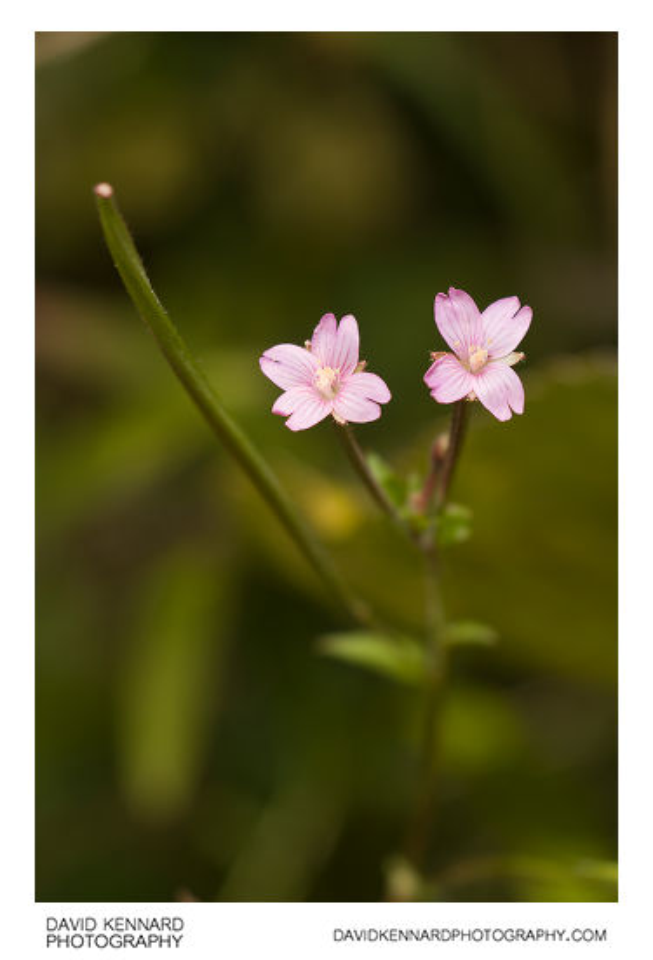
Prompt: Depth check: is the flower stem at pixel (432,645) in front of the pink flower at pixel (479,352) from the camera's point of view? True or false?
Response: False

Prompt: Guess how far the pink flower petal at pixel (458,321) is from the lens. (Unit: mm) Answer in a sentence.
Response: Along the camera's viewing axis, the pink flower petal at pixel (458,321) is 124 millimetres out.

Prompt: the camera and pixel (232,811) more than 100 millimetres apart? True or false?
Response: True

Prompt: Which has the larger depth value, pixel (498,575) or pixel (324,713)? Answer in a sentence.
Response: Of pixel (498,575) and pixel (324,713), the one with the larger depth is pixel (324,713).

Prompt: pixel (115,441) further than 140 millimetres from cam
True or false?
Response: True

